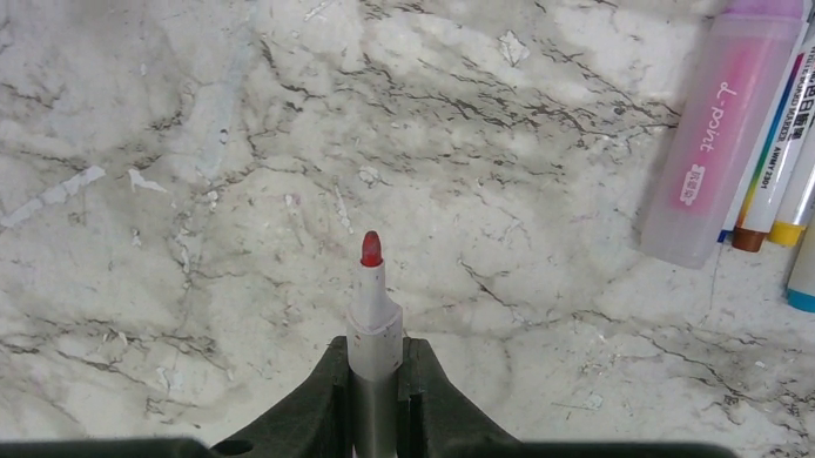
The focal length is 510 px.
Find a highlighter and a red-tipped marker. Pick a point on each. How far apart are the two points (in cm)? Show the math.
Highlighter: at (753, 35), depth ~ 15.1 cm
Red-tipped marker: at (372, 246), depth ~ 11.0 cm
Offset across the image ~ 13.0 cm
Depth offset = 15.1 - 11.0 = 4.1 cm
Straight-line distance = sqrt(offset across the image**2 + depth offset**2) = sqrt(13.0**2 + 4.1**2) = 13.6 cm
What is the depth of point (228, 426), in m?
0.24
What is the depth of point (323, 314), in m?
0.22
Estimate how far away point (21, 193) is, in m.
0.23
